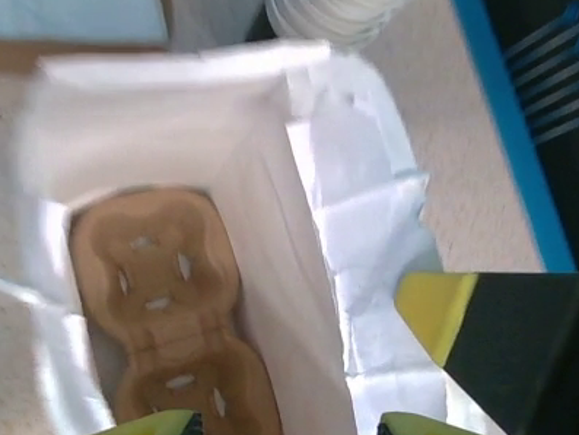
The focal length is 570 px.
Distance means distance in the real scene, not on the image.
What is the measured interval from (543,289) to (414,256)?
0.198 ft

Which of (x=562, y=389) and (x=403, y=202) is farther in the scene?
(x=403, y=202)

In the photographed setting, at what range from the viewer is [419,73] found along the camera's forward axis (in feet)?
2.02

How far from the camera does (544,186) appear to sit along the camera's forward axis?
2.180 feet

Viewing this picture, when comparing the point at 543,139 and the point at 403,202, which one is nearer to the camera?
the point at 403,202

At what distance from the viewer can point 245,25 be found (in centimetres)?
53.2

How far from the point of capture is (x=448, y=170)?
1.964 feet

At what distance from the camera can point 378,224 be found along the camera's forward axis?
23.8 centimetres

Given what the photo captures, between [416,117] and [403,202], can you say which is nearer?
[403,202]

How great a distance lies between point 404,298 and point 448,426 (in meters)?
0.14

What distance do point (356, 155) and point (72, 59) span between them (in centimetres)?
27.6

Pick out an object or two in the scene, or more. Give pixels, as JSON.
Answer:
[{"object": "paper bag", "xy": [178, 101]}, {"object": "brown cardboard cup carrier", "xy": [178, 320]}]

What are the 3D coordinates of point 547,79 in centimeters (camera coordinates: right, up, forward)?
(29.2, 15.6, 64.7)

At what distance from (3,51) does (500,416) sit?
1.272ft

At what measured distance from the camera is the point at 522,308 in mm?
183

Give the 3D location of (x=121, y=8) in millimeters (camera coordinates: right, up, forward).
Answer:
(-128, 159, 432)

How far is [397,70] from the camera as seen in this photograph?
1.974 ft

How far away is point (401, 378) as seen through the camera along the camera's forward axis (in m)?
0.23
